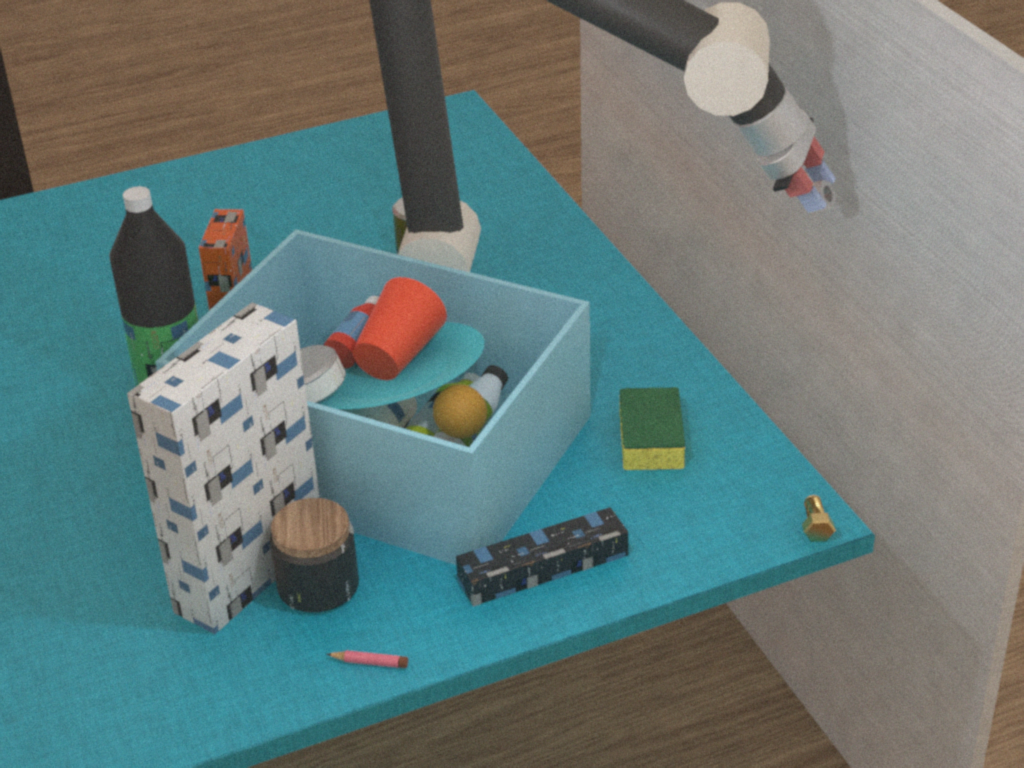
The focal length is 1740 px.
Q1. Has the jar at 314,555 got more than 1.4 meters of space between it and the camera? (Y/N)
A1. Y

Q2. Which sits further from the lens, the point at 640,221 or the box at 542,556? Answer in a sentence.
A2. The point at 640,221 is further.

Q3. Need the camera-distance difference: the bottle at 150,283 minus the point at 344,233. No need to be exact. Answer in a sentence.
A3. Depth difference is -0.5 meters.

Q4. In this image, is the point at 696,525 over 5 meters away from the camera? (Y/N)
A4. N

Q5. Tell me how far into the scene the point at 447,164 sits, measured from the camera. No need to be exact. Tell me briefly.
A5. Close to 2.1 meters.

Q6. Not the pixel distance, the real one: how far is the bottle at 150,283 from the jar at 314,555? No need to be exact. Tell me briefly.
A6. roughly 0.4 meters

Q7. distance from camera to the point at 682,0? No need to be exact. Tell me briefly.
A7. 2.0 meters, roughly.

